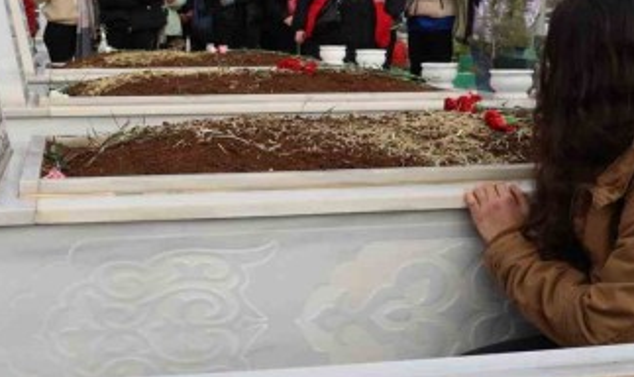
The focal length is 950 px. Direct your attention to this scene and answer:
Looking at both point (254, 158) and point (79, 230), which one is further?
point (254, 158)

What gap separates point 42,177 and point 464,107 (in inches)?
79.5

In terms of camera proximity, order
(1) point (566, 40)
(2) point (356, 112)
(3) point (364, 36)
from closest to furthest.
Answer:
(1) point (566, 40) < (2) point (356, 112) < (3) point (364, 36)

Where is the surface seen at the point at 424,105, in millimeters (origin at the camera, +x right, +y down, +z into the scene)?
(489, -387, 4406)

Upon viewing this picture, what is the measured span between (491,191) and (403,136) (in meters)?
0.80

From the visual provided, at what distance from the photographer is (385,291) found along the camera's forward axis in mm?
2547

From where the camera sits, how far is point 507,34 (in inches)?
342

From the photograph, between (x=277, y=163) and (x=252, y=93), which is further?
(x=252, y=93)

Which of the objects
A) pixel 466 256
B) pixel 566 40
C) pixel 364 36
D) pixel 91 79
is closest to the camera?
pixel 566 40

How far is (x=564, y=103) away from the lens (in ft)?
7.21

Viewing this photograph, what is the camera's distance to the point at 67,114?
3.95m

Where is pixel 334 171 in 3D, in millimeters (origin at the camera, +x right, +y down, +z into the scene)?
(46, -48, 2633)

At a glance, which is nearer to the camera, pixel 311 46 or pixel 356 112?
pixel 356 112

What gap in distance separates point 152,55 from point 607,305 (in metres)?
5.09

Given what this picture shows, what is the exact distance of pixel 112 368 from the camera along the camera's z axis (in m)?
2.38

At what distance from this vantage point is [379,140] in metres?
3.19

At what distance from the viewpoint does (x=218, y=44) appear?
9193 millimetres

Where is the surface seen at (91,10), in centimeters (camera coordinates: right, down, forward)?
(-220, -173, 897)

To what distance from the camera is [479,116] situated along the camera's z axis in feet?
12.3

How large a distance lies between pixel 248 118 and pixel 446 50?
565cm

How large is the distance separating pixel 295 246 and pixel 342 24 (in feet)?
20.2

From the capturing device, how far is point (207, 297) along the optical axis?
7.91 feet

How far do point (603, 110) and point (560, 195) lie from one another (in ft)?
0.76
